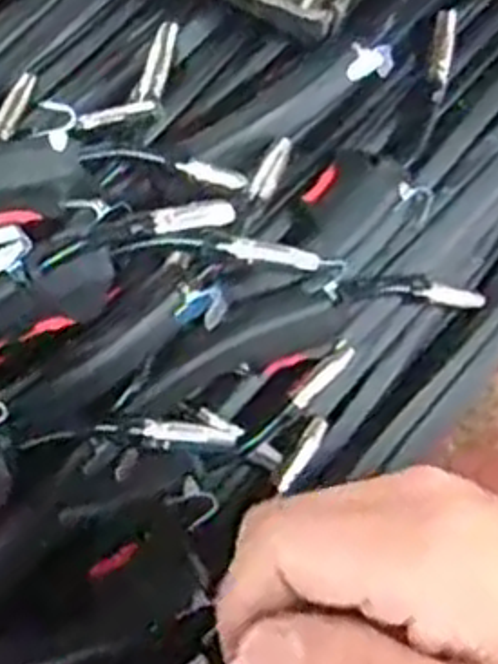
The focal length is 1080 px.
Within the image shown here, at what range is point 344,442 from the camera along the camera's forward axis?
70.7cm

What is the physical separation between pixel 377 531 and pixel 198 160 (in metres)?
0.383

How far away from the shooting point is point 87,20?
0.736 m

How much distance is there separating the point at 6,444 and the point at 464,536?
0.295m

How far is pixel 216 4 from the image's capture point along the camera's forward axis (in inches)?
28.76

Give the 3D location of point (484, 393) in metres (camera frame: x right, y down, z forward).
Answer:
(0.155, 0.039, 0.744)

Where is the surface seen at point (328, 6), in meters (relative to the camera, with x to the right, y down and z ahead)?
(0.052, -0.210, 0.682)

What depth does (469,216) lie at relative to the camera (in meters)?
0.761

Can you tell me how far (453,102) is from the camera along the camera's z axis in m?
0.730

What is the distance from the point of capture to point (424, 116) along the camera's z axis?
2.347 feet

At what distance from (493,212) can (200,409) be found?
258mm

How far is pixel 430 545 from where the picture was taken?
1.039 ft

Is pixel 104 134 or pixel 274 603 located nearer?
pixel 274 603

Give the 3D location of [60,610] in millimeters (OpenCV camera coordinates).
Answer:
(-108, 157, 628)

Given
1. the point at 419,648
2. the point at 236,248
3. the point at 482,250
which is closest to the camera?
the point at 419,648

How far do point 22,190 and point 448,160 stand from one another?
29.2 cm

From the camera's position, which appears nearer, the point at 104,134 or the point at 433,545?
the point at 433,545

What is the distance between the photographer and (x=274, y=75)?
719mm

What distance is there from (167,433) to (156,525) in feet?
0.271

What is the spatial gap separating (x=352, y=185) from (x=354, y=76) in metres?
0.070

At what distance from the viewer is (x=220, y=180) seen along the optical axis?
25.67 inches

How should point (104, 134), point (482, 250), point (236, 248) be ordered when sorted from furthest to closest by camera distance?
point (482, 250)
point (104, 134)
point (236, 248)

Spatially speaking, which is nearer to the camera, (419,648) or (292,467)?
(419,648)
